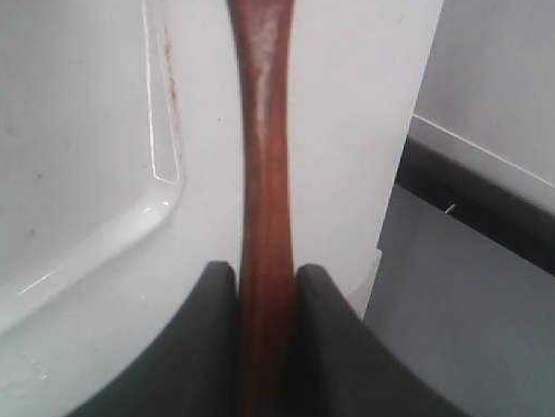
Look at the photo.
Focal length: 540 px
I want to know how far pixel (x=70, y=371) is from the camera. Give it in millimetres. Digits only.
Answer:
343
How much more depth does pixel (x=78, y=317) have than pixel (x=83, y=7), in millimetres? Digits only.
Answer:
98
Pixel (x=125, y=98) and pixel (x=543, y=47): which one is nearer to the camera?
Answer:
pixel (x=125, y=98)
What is the depth value of pixel (x=240, y=225), in millimetres? Digits only.
Answer:
422
What depth would a depth sensor at the camera report for pixel (x=10, y=384), in millimetres? Digits only.
Answer:
306
